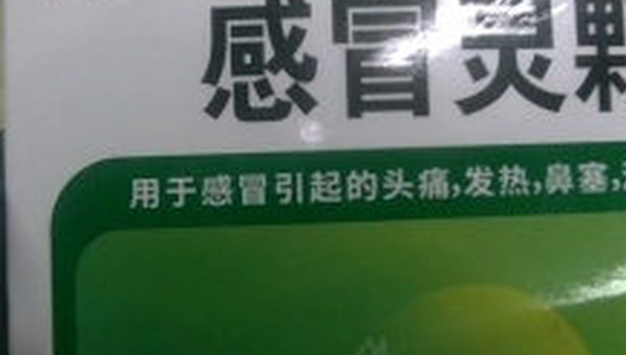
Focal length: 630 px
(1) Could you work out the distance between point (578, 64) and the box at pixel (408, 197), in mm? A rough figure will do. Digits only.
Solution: 22
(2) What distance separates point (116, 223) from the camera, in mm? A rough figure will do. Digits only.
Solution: 63
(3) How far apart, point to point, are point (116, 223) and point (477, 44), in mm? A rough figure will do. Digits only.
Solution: 39
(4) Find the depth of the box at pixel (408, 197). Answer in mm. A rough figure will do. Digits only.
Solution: 60
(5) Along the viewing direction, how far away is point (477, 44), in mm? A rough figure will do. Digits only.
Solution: 60
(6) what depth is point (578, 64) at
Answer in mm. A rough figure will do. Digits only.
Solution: 60
